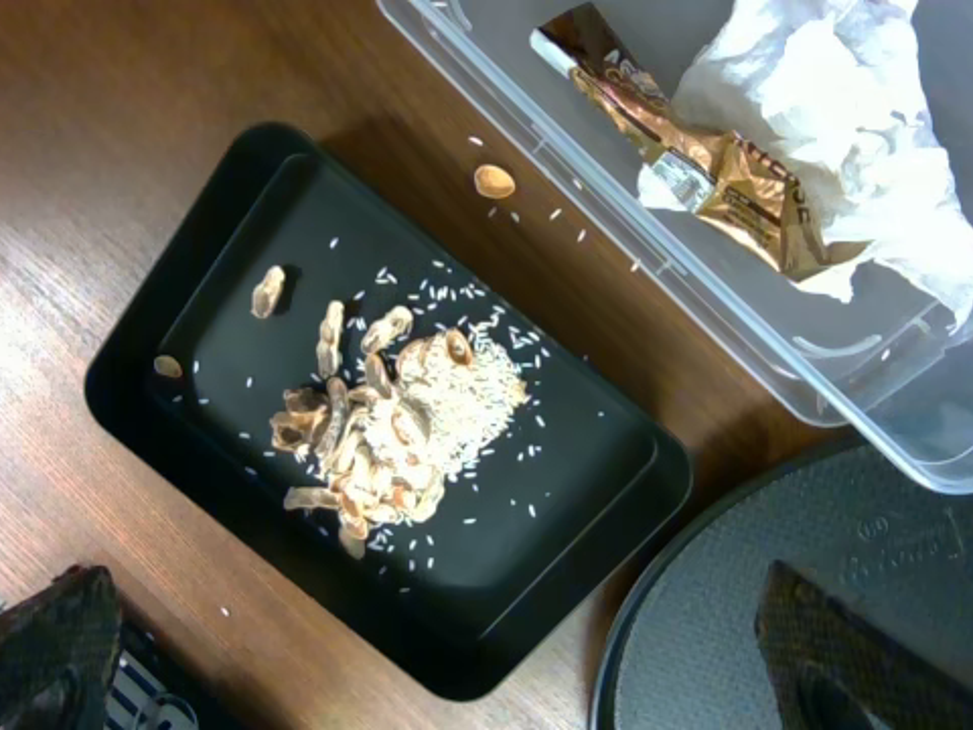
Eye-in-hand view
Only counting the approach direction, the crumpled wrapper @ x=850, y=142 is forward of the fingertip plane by 21.8 cm.
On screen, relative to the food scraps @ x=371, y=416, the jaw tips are lower.
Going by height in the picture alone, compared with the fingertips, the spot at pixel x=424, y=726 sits lower.
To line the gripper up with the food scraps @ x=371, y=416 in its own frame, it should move 4.0 cm to the left and 10.9 cm down.
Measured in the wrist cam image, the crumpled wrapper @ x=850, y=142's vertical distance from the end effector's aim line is 3.6 cm up.
